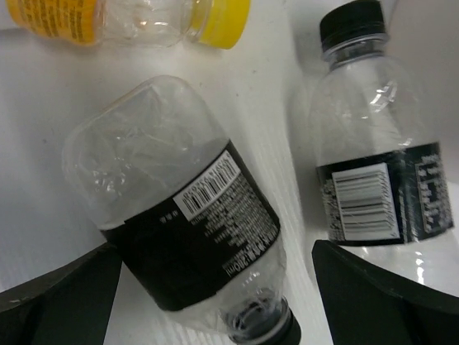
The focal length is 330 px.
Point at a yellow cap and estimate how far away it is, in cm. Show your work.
Position in the image: (220, 24)
Edges: (191, 23), (245, 23)
Size in pixels = 245 − 191 = 54 px
Physical size ≈ 2.4 cm
Depth = focal length × physical size ÷ size in pixels = 330 × 2.4 ÷ 54 = 14.7 cm
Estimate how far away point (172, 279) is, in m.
0.12
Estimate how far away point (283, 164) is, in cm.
18.6
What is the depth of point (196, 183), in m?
0.11
